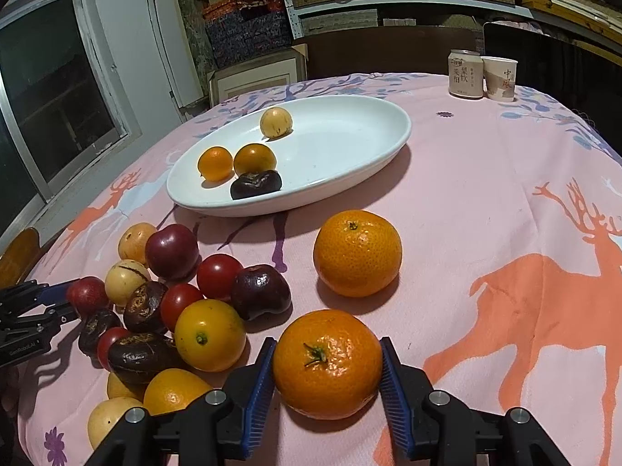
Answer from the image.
Horizontally speaking, is the paper cup at (500, 71) between the mandarin at (328, 357) and the left edge of the image?
A. no B. yes
-> A
If this photo is mirrored horizontally, which side of the mandarin at (328, 357) will the paper cup at (500, 71) be on, right or left?
A. right B. left
-> B
Scanning this photo from bottom to top, which do you reach first, the paper cup at (500, 71) or the dark fruit at (259, 291)?
A. the paper cup B. the dark fruit
-> B
